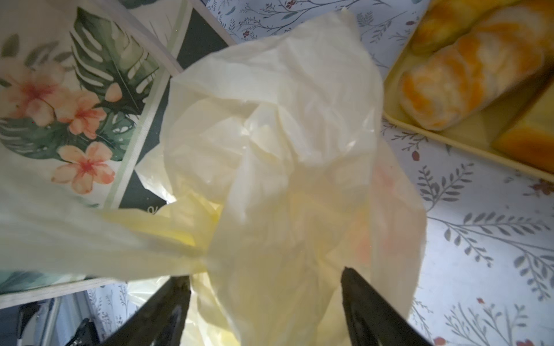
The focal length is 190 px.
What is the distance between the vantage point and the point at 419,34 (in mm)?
201

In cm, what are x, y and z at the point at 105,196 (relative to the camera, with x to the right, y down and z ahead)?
(-14.1, 2.3, 16.9)

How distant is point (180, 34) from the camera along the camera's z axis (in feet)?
0.59

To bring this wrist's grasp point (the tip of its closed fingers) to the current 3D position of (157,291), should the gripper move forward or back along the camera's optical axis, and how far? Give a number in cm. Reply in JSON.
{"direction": "back", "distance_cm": 1.8}

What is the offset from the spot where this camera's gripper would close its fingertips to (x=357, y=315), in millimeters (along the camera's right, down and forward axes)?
(38, 6, -14)

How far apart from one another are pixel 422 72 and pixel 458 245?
0.14 metres

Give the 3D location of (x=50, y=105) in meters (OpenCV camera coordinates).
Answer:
(-0.140, -0.038, 0.125)

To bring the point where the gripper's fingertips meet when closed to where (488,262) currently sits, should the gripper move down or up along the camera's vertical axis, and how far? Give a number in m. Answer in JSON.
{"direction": "down", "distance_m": 0.020}

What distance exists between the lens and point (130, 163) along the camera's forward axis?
176mm

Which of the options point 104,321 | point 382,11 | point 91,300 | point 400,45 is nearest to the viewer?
point 400,45

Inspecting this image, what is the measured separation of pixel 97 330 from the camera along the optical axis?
38.3 cm

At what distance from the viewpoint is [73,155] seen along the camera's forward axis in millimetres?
148

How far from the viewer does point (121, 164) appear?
0.17 m

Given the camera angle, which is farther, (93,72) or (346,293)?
(93,72)

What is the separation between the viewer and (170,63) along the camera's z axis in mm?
163

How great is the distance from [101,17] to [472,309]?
34.4 cm

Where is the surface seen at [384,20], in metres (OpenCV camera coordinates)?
(0.149, -0.176, 0.245)

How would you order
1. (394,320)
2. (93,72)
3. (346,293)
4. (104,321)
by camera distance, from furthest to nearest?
(104,321)
(93,72)
(346,293)
(394,320)

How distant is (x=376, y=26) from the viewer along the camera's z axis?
24.9 centimetres

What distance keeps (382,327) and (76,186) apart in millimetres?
214

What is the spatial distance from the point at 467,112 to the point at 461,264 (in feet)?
0.39

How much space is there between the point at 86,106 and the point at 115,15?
64mm

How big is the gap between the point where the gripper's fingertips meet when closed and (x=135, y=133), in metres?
0.16

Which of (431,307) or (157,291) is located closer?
(157,291)

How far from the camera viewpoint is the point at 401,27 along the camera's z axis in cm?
23.3

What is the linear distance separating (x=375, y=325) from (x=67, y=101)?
208 millimetres

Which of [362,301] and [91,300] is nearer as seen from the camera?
[362,301]
